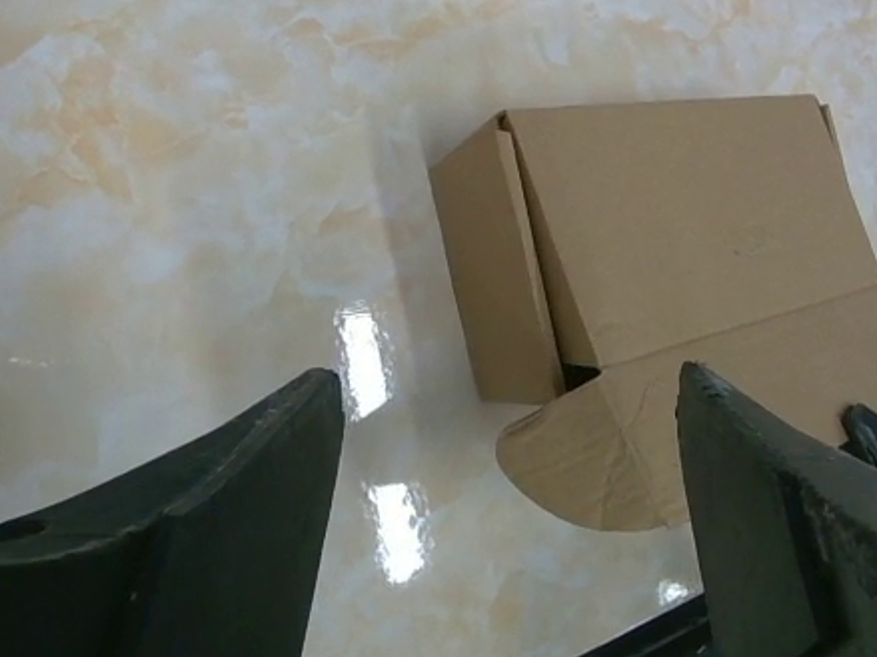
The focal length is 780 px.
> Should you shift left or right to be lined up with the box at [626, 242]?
I'm going with right.
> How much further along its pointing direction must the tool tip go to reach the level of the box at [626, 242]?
About 10.5 centimeters.
